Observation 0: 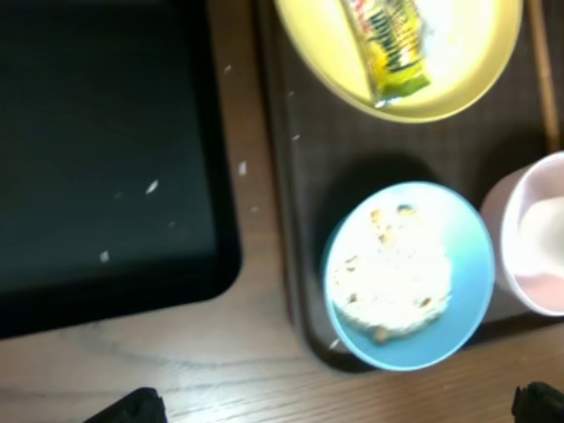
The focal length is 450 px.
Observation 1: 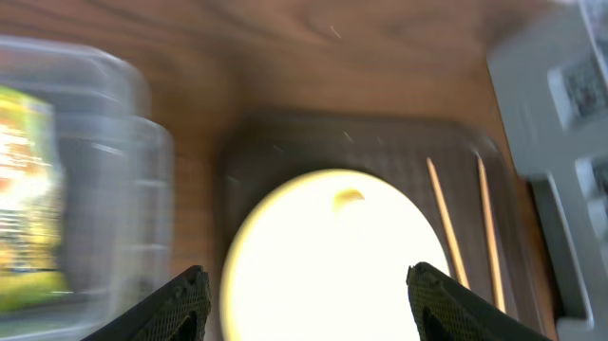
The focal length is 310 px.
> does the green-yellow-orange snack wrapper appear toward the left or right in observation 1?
Left
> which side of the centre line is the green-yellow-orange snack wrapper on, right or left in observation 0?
Right
